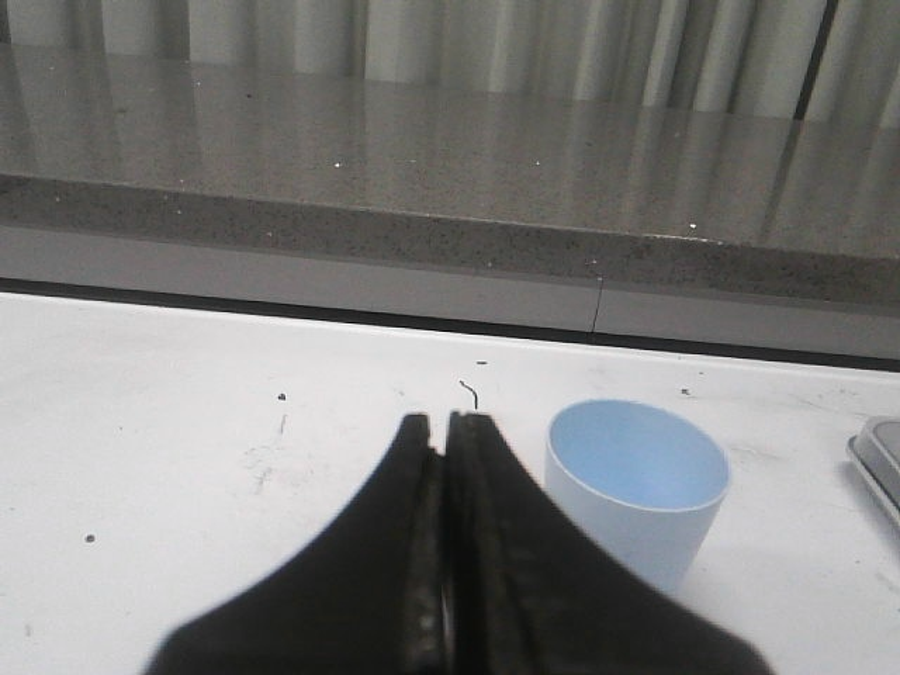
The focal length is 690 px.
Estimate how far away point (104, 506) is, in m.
0.35
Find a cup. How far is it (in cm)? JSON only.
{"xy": [636, 474], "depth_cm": 32.5}
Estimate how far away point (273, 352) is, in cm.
49.9
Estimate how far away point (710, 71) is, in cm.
104.6
